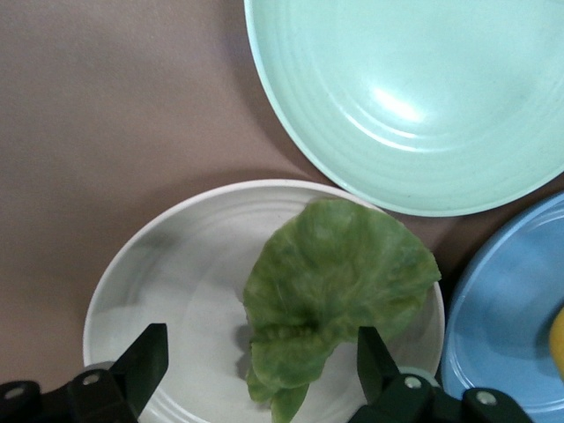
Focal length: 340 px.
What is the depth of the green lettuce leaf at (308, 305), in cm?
18.0
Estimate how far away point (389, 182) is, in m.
0.18
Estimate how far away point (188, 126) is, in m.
0.17
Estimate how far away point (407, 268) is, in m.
0.18
